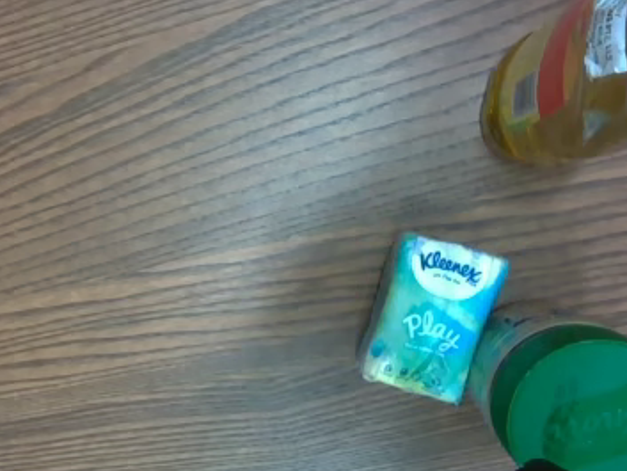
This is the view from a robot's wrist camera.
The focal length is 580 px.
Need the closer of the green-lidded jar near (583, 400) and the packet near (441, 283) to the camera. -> the green-lidded jar
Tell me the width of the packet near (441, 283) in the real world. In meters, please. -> 0.05 meters
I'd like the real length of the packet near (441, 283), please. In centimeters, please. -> 7 centimeters
